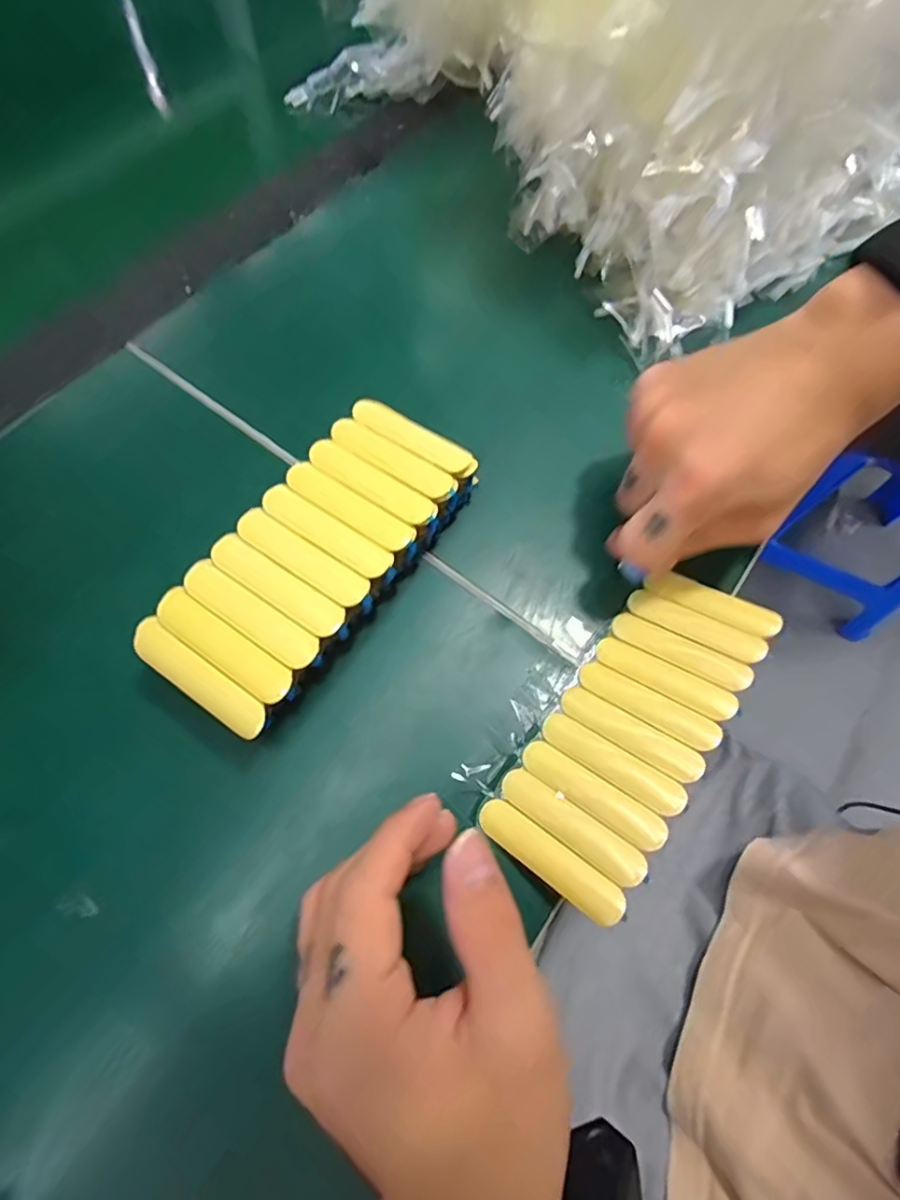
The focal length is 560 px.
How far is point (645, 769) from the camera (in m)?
0.237
